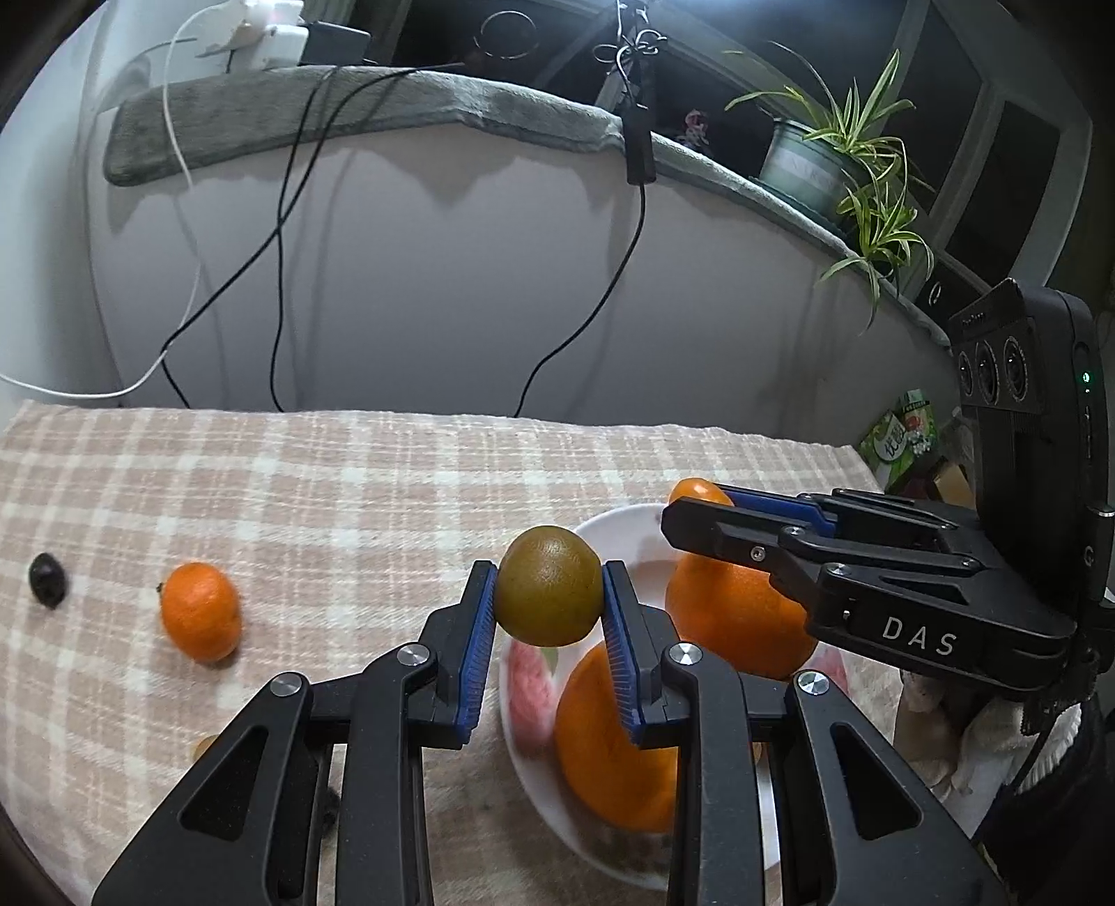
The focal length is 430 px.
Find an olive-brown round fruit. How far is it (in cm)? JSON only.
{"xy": [548, 583], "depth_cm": 10.3}
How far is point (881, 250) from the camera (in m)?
0.263
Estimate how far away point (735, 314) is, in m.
0.427
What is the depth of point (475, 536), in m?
0.201
